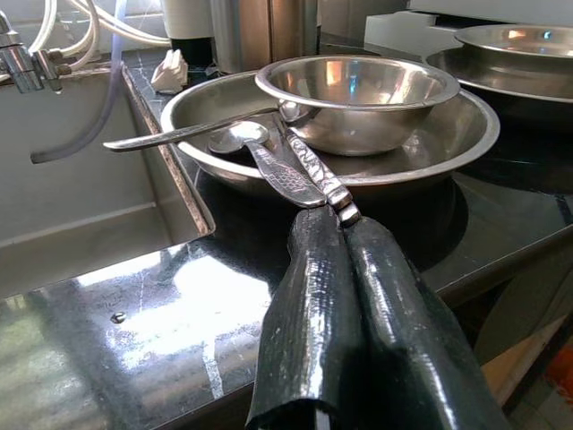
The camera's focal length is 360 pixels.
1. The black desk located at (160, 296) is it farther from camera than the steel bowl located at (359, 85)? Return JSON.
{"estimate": false}
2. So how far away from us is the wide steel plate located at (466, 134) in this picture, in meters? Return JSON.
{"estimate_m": 0.208}
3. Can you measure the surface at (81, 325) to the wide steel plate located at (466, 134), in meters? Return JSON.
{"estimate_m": 0.215}
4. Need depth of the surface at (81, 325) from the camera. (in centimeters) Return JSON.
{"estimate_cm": 13.3}
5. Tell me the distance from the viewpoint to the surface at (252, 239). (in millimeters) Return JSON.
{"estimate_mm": 173}
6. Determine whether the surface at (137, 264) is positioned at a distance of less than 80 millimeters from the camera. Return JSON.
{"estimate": false}
